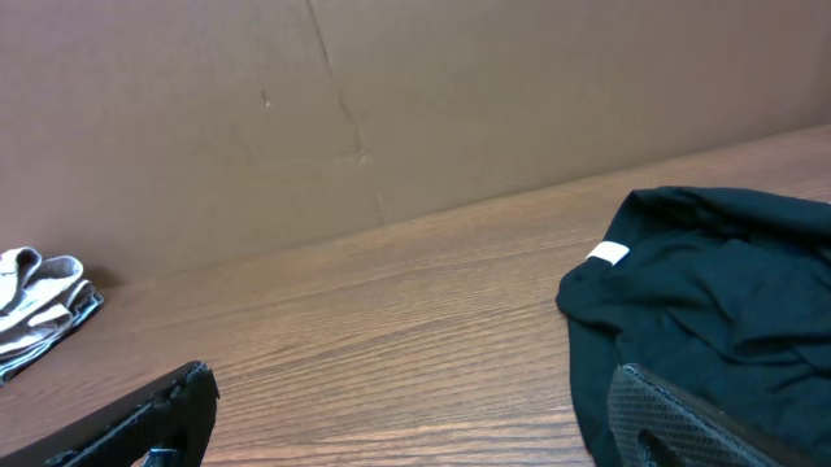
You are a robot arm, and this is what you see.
how far is the black cloth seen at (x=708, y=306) in front of gripper along the direction its pointing

171mm

Say whether the arm needs to shift left or right to align with the black cloth.

Right

